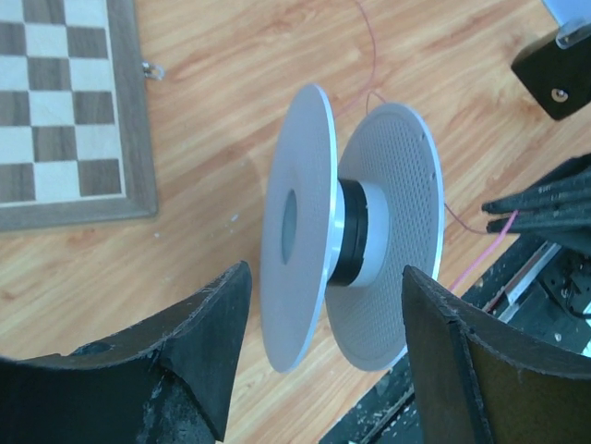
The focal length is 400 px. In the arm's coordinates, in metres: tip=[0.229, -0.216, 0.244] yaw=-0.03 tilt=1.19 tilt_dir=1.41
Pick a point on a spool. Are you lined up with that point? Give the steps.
Spool: pixel (352, 224)
Spot straight below the gripper: (247, 311)
Error right in the image ≈ 0.048 m
Error up in the image ≈ 0.047 m
Image right, in the arm's axes = (cos(yaw), sin(yaw)) = (cos(-0.03), sin(-0.03)) = (1.000, -0.030)
Image up, in the arm's axes = (-sin(yaw), cos(yaw)) = (0.030, 1.000)
Move = error right * image right + error up * image up = 0.048 * (1.000, -0.030) + 0.047 * (0.030, 1.000) = (0.049, 0.046) m
New position = tip + move = (0.229, -0.216) + (0.049, 0.046) = (0.278, -0.170) m
Distance to move = sqrt(0.049^2 + 0.046^2) = 0.067 m
Lined up (within 0.02 m)? 0.067 >= 0.02, so no
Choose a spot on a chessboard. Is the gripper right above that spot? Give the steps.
Chessboard: pixel (42, 152)
Spot straight below the gripper: (247, 311)
Error right in the image ≈ -0.172 m
Error up in the image ≈ 0.115 m
Image right, in the arm's axes = (cos(yaw), sin(yaw)) = (cos(-0.03), sin(-0.03)) = (1.000, -0.030)
Image up, in the arm's axes = (-sin(yaw), cos(yaw)) = (0.030, 1.000)
Move = error right * image right + error up * image up = -0.172 * (1.000, -0.030) + 0.115 * (0.030, 1.000) = (-0.169, 0.120) m
New position = tip + move = (0.229, -0.216) + (-0.169, 0.120) = (0.060, -0.096) m
Distance to move = sqrt((-0.169)^2 + 0.120^2) = 0.207 m
Lined up (within 0.02 m)? 0.207 >= 0.02, so no
